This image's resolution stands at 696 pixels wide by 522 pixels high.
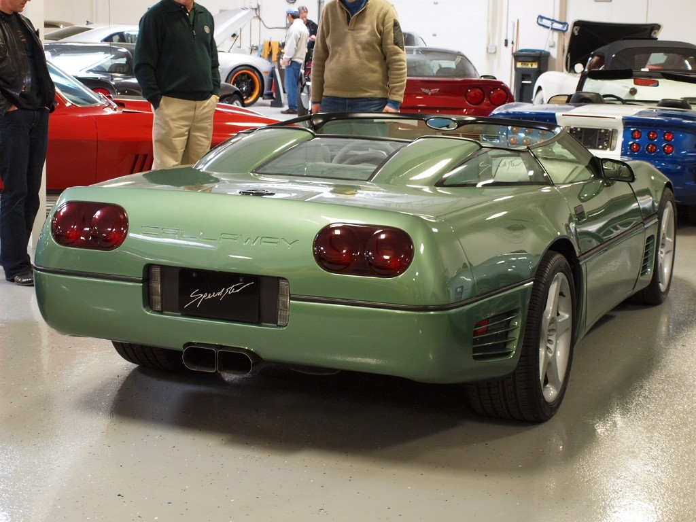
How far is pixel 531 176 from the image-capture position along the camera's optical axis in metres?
3.28

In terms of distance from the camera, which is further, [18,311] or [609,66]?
[609,66]

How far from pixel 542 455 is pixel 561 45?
56.6 feet

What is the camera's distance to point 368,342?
2516mm

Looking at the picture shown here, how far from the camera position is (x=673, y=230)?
15.8ft

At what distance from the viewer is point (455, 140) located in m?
3.20

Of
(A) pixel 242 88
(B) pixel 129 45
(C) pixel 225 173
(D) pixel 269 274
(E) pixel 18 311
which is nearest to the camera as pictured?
(D) pixel 269 274

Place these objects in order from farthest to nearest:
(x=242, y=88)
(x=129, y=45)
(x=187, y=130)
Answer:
(x=242, y=88), (x=129, y=45), (x=187, y=130)

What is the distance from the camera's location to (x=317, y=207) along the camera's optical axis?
2.59 m

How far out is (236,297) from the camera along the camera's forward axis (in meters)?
2.64

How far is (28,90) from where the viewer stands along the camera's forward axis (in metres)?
4.70

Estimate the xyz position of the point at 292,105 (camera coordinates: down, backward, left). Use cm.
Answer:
(-250, -1516, 89)

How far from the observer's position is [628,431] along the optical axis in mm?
2963

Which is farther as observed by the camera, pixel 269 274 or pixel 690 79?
pixel 690 79

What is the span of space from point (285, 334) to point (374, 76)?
339cm

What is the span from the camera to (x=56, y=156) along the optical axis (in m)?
6.07

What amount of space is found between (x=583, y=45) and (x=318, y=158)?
9447 mm

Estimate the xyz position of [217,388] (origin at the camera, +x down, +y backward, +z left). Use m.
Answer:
(0.44, -3.26, 0.45)

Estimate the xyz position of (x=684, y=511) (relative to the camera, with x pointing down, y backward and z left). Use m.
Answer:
(0.63, -2.39, -0.85)

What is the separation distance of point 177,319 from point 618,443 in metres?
1.37

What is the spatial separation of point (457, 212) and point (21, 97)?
9.43 ft

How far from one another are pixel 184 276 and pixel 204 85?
9.95ft
